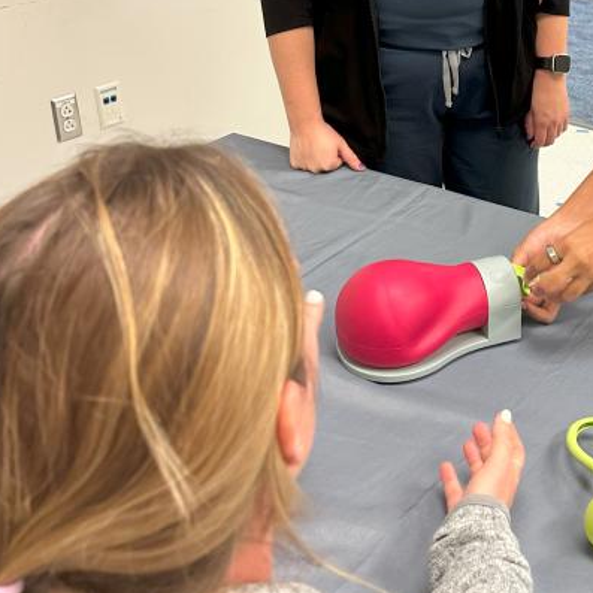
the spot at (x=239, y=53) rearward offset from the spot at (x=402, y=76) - 0.9 m
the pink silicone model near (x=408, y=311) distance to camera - 1.3 m
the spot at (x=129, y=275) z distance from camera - 0.8 m
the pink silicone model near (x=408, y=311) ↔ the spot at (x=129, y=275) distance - 0.5 m
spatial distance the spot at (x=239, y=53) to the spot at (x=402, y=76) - 1.0 m
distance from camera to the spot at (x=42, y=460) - 0.8 m
